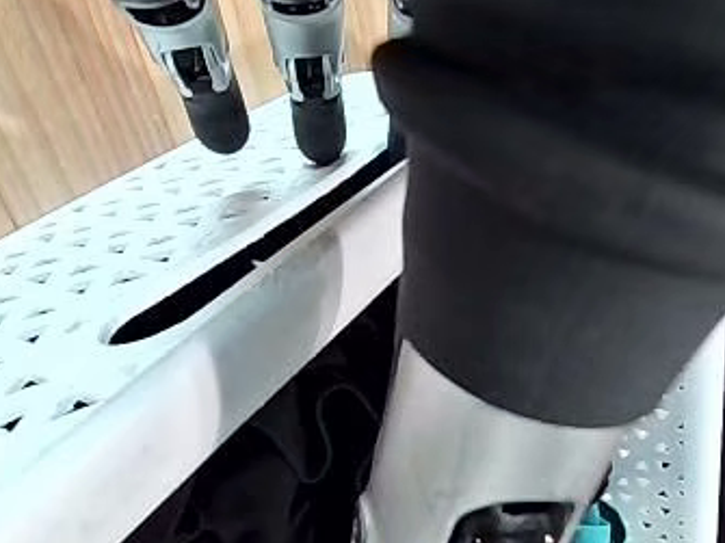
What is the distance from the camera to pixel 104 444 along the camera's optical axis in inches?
3.66

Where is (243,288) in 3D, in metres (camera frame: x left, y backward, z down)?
(0.021, -0.112, 0.003)

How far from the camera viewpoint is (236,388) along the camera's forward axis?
11.2cm

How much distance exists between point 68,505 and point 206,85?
93mm

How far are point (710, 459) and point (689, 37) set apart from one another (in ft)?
0.868

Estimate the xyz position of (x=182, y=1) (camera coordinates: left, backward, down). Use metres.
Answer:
(0.033, -0.121, -0.049)

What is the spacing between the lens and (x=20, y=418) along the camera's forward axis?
0.332 feet

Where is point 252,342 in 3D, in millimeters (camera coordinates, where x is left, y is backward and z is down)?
(19, -111, 12)

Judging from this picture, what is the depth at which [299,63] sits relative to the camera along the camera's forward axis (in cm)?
13.9

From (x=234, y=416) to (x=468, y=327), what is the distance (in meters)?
0.060

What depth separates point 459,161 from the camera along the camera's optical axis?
5.9 centimetres

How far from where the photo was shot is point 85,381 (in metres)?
0.105

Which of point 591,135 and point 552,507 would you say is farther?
point 552,507

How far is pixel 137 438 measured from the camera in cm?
9.7

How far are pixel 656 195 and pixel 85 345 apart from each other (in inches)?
3.88

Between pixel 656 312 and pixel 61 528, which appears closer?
pixel 656 312

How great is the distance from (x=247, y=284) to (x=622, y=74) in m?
0.076

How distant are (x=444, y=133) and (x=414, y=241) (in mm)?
15

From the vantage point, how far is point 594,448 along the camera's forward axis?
7.6 cm

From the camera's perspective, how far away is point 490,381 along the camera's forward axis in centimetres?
7.1

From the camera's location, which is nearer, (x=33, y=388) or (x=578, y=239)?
(x=578, y=239)
